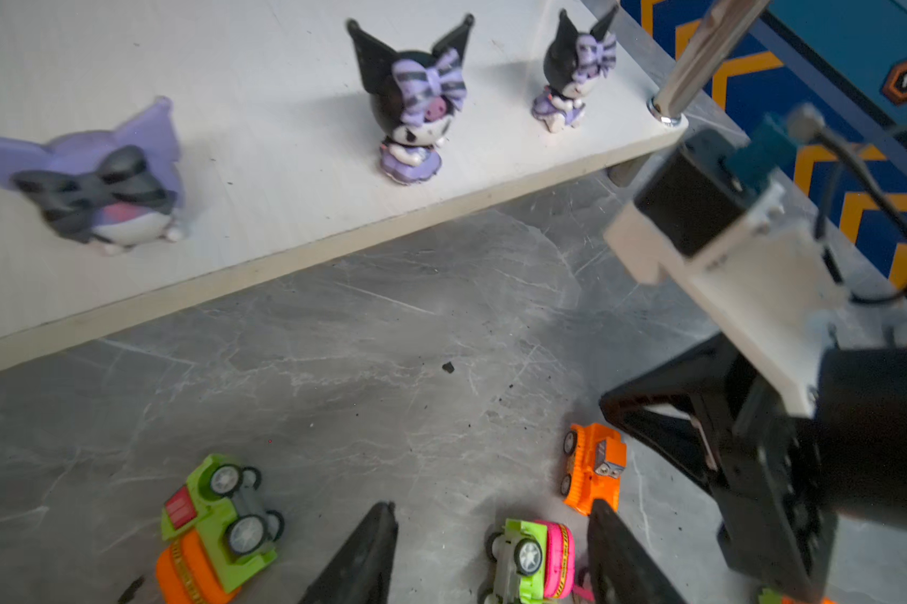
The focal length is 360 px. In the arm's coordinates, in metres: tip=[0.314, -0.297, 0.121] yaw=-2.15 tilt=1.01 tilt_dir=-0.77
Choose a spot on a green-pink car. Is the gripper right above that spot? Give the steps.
Green-pink car: pixel (527, 573)
Where the gripper would land: (429, 529)
Error right in the image ≈ 0.040 m
Error up in the image ≈ -0.017 m
Image right, in the arm's axes = (cos(yaw), sin(yaw)) = (cos(-2.15), sin(-2.15)) = (-0.547, -0.837)
Image up, in the arm's axes = (-sin(yaw), cos(yaw)) = (0.837, -0.547)
Move = error right × image right + error up × image up = 0.040 × (-0.547, -0.837) + (-0.017) × (0.837, -0.547) = (-0.036, -0.024) m
Target = tip + move = (0.314, -0.297) + (-0.036, -0.024) = (0.278, -0.321) m
Length of the move = √((-0.036)² + (-0.024)²) = 0.043 m
Lined up (within 0.02 m)? 0.043 ≥ 0.02, so no
